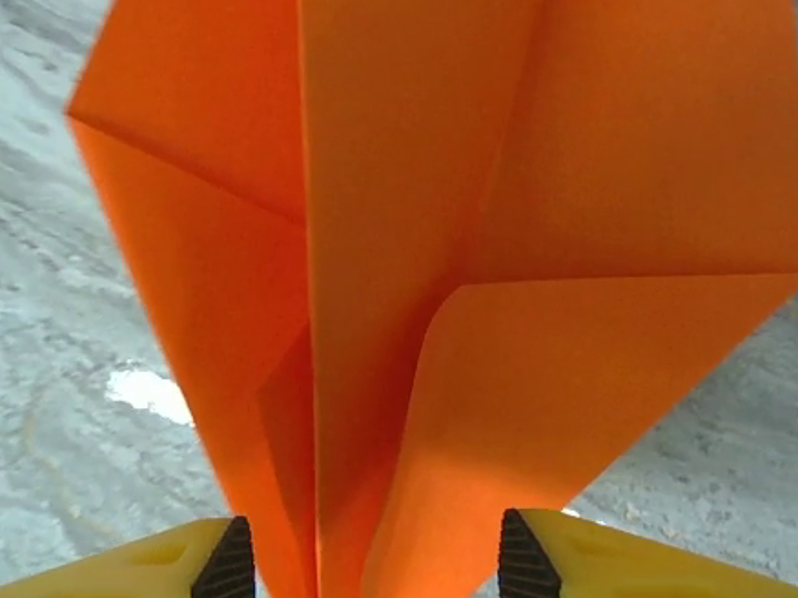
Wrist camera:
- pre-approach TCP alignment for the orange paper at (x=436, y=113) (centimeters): 0.8 right, then 5.1 up
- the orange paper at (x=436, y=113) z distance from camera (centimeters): 9.7
